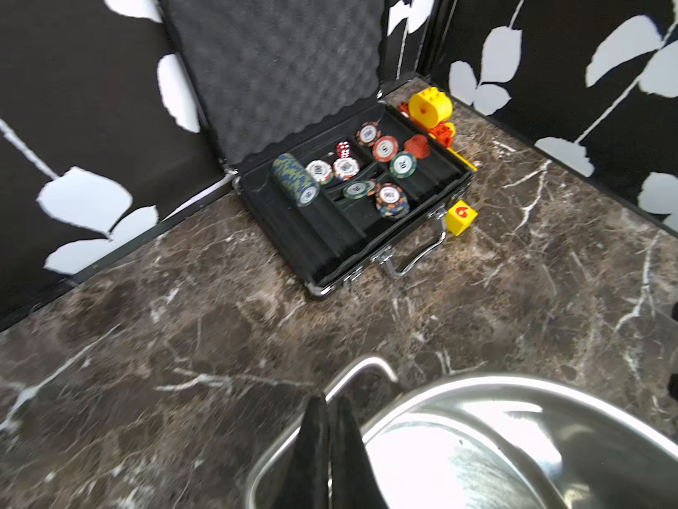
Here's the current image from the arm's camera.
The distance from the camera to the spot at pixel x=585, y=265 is 39.5 cm.
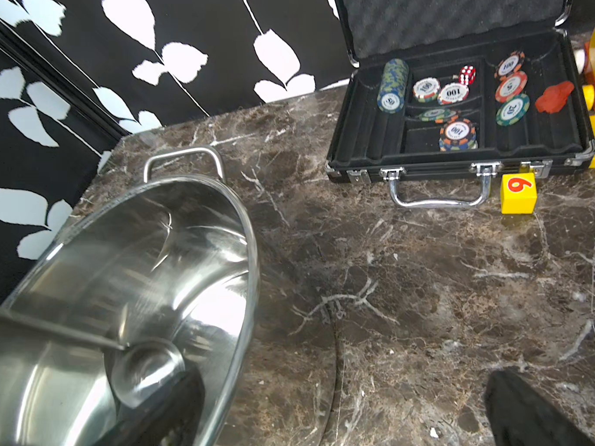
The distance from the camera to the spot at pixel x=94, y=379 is 31.7 cm.
